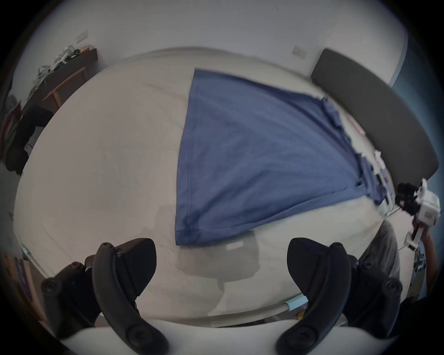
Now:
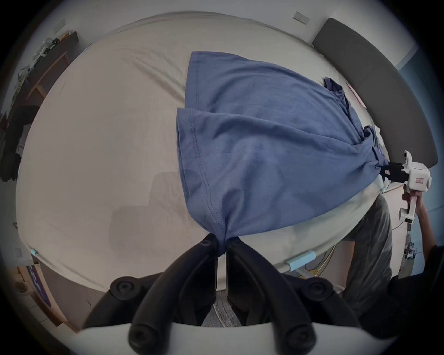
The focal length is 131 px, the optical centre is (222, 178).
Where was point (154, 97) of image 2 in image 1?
[164, 135]
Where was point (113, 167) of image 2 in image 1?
[119, 201]
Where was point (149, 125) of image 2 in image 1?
[159, 165]
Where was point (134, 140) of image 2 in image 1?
[143, 178]
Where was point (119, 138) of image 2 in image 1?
[127, 173]
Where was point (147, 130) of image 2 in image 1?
[157, 169]
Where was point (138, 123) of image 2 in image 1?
[147, 161]
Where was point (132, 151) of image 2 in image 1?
[140, 188]
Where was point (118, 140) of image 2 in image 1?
[127, 175]
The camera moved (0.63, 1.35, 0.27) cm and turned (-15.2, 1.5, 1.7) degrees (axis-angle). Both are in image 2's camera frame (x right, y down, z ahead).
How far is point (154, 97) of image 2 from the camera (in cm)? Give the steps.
Same point in image 1: (164, 135)
Lens distortion: too large to triangulate
Depth ~ 17.0 cm
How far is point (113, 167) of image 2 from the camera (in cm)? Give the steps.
Same point in image 1: (119, 201)
Lens distortion: too large to triangulate
Depth ~ 13.8 cm
